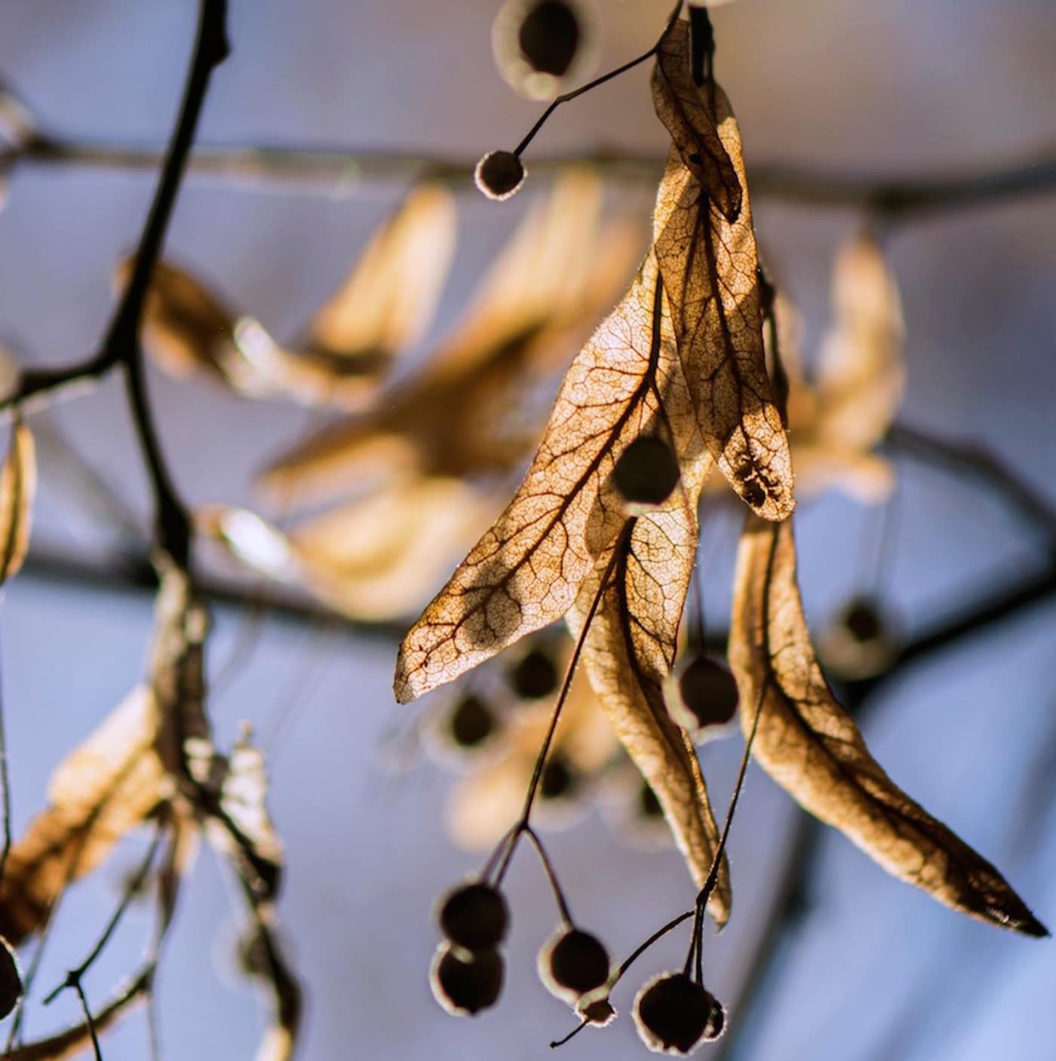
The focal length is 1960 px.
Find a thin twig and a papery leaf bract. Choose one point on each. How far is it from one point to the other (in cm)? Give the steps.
Thin twig: at (560, 704), depth ≈ 20.0 cm
Papery leaf bract: at (721, 305), depth ≈ 19.9 cm
Offset in the image plane ≈ 4.4 cm
Depth offset = 20.0 - 19.9 = 0.1 cm
Straight-line distance = √(offset in the image plane² + depth offset²) = √(4.4² + 0.1²) = 4.4 cm
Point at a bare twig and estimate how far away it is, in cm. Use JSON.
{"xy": [109, 927], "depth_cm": 23.6}
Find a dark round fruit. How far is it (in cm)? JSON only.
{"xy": [474, 917], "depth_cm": 22.6}
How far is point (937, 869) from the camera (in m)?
0.212
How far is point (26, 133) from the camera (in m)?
0.313
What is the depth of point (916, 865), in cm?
21.3
